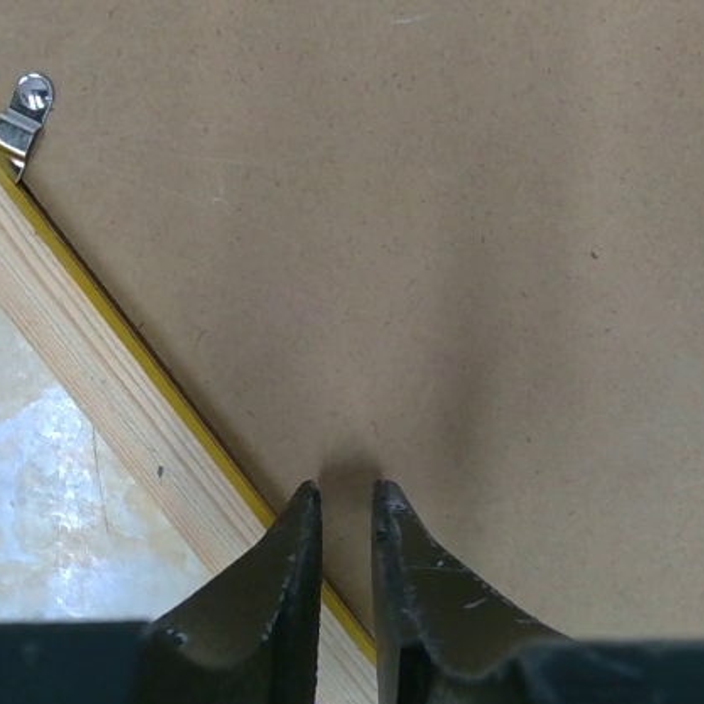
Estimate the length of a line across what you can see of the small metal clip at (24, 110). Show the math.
Real size ≈ 1.8 cm
Edge pixels: (4, 158), (40, 75)
Size in pixels = √((40 - 4)² + (158 - 75)²) = 90 px
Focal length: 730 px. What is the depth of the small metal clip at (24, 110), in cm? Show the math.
Depth = focal length · real size / size in pixels = 730 · 1.8 / 90 = 14.6 cm
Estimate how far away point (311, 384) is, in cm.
15.5
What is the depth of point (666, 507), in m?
0.158
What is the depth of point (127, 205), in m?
0.149
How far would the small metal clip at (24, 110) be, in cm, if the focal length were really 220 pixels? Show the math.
Depth = focal length · real size / size in pixels = 220 · 1.8 / 90 = 4.4 cm
